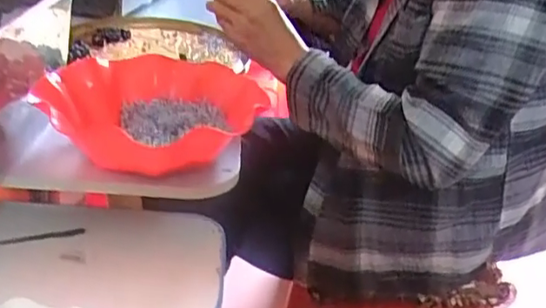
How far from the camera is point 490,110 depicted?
0.616 metres

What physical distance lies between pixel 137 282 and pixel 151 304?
0.034 m

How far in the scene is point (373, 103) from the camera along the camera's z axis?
0.683 m

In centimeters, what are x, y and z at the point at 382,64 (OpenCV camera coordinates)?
(14.3, -11.6, 75.3)

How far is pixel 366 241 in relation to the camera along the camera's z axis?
79.0 centimetres

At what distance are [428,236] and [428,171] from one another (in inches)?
5.32

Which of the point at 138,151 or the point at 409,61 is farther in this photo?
the point at 409,61

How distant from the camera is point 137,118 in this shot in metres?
0.620

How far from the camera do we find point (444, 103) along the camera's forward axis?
2.076ft

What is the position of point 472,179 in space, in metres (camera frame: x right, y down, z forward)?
(0.249, 0.032, 0.719)

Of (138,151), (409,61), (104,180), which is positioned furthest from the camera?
(409,61)

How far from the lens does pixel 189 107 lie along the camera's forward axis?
63.4cm

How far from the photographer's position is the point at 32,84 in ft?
1.773

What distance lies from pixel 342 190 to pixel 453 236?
0.517 ft

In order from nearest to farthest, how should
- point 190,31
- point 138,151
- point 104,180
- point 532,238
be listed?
point 138,151
point 104,180
point 532,238
point 190,31

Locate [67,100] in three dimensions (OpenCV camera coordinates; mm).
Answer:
(-209, -54, 585)

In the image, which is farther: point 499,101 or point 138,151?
point 499,101

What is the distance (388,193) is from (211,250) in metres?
0.263

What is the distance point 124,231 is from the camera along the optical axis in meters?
0.596

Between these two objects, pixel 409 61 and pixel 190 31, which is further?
pixel 190 31

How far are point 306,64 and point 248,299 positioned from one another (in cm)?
58.3

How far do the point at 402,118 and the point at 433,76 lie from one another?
60 mm

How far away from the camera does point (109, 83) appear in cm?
64.0
